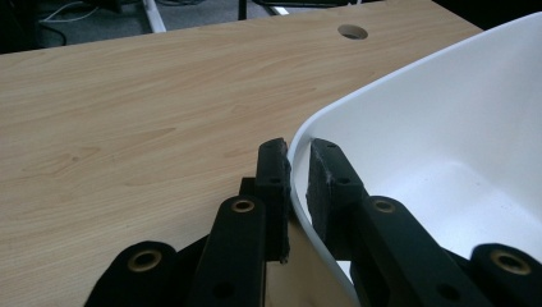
<question>Checking: how far is the point at (x=270, y=27) from my camera right now?
(1) 73.2 cm
(2) 43.7 cm</question>
<answer>(2) 43.7 cm</answer>
<question>Which would the camera see as farther away: the point at (x=304, y=294) or the point at (x=332, y=78)?
(1) the point at (x=332, y=78)
(2) the point at (x=304, y=294)</question>
<answer>(1) the point at (x=332, y=78)</answer>
<question>how far away is the point at (x=33, y=60) from the camera in this shot
(1) 16.4 cm
(2) 33.8 cm
(3) 69.4 cm</question>
<answer>(2) 33.8 cm</answer>
<question>Tell me how far into the scene the point at (x=389, y=138) sits, measured from the camera.
(1) 18.6 cm
(2) 11.9 cm</question>
<answer>(1) 18.6 cm</answer>
